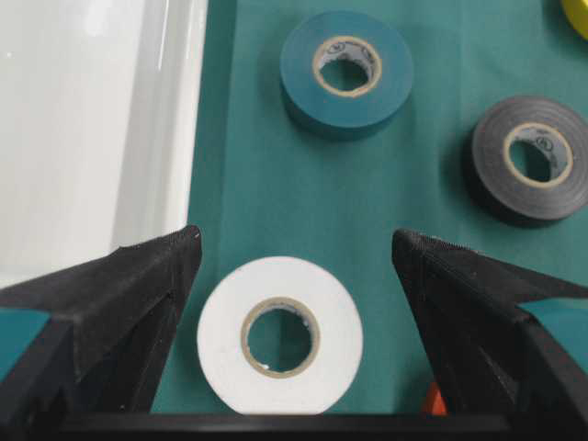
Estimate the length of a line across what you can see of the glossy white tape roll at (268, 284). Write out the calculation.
True size ≈ 7.5 cm
Edges: (197, 335), (362, 335)
Apparent size = 362 − 197 = 165 px
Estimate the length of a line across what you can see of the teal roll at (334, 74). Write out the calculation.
True size ≈ 7.1 cm
Edges: (280, 74), (412, 74)
Apparent size = 412 − 280 = 132 px
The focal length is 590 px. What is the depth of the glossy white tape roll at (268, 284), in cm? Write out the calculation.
Depth = focal length × true size ÷ apparent size = 590 × 7.5 ÷ 165 = 26.8 cm
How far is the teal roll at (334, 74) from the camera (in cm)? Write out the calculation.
Depth = focal length × true size ÷ apparent size = 590 × 7.1 ÷ 132 = 31.7 cm
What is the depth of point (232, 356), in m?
0.263
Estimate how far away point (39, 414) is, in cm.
8.5
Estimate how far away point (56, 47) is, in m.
0.323
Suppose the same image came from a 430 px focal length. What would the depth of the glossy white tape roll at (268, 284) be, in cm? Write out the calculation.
Depth = focal length × true size ÷ apparent size = 430 × 7.5 ÷ 165 = 19.5 cm
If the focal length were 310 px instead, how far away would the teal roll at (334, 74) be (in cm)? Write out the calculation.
Depth = focal length × true size ÷ apparent size = 310 × 7.1 ÷ 132 = 16.7 cm
